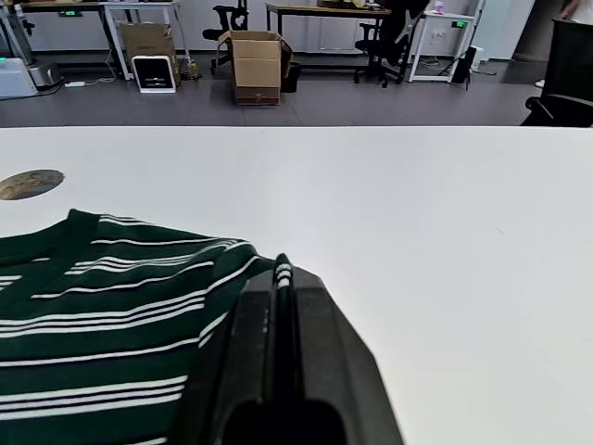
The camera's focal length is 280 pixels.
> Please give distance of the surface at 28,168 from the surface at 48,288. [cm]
20.7
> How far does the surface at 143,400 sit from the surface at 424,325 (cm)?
15.3
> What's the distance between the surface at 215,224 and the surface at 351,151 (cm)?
19.5
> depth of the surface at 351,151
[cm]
33.7
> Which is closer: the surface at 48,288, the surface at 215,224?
surface at 48,288
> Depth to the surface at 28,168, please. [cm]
29.0
